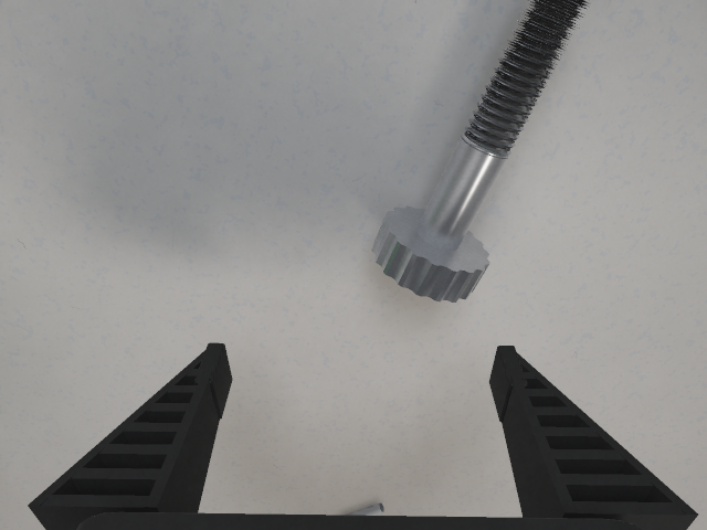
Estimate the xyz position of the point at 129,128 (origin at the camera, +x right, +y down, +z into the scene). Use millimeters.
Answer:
(-75, -45, 162)

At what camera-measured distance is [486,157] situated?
5.55 inches

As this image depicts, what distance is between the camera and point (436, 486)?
11.07 inches

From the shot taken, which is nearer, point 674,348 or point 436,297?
point 436,297

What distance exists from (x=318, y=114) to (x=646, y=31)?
103mm

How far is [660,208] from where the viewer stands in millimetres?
181

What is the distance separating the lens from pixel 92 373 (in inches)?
8.94

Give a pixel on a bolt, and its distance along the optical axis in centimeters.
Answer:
(474, 167), 14.3 centimeters

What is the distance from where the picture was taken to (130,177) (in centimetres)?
17.2

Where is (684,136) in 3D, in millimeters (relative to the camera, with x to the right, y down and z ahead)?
(112, -44, 166)

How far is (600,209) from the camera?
181mm

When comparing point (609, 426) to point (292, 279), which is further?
point (609, 426)

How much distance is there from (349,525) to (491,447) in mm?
189

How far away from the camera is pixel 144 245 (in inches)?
7.41

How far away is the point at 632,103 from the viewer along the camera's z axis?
15.9cm

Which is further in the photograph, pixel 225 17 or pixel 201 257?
pixel 201 257

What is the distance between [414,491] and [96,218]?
0.22 meters
